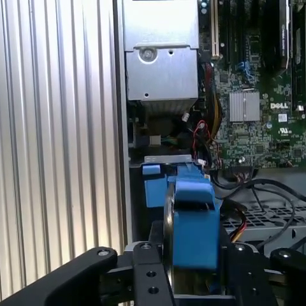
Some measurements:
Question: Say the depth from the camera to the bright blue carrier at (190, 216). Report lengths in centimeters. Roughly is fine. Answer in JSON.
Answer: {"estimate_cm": 12}

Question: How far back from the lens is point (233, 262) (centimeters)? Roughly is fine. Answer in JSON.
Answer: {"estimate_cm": 10}

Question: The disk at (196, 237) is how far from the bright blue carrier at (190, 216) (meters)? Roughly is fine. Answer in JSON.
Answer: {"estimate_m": 0.01}

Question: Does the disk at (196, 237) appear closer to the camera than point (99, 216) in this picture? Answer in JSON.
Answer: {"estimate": true}

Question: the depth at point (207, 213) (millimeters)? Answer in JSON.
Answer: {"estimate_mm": 120}

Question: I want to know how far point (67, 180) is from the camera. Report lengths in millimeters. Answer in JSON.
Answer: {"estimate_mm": 400}

